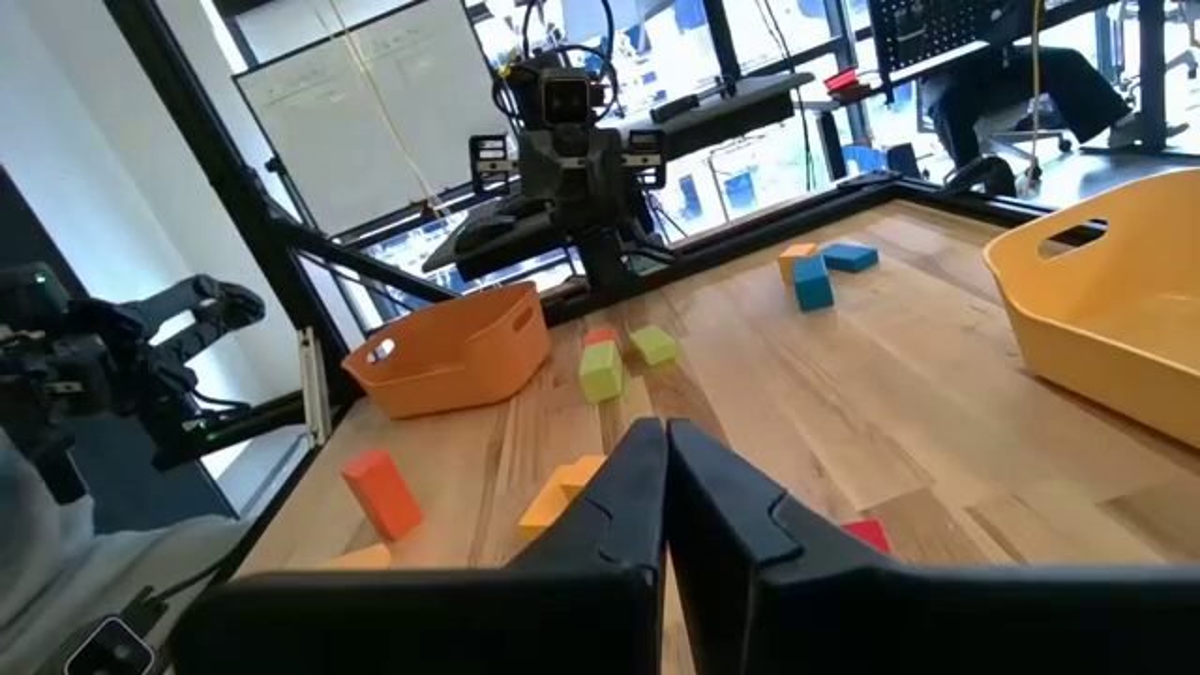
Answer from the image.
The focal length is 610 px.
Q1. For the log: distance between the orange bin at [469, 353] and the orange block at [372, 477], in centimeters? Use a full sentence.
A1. From the orange bin at [469, 353] to the orange block at [372, 477] it is 17.5 centimeters.

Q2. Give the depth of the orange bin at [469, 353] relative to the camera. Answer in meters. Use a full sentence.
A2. The orange bin at [469, 353] appears at a camera distance of 0.582 meters.

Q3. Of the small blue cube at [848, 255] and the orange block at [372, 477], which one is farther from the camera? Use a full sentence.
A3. Between the orange block at [372, 477] and the small blue cube at [848, 255], the more distant from the lens is the small blue cube.

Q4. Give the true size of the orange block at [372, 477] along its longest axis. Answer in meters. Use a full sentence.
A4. The estimated length of the orange block at [372, 477] is 0.066 meters.

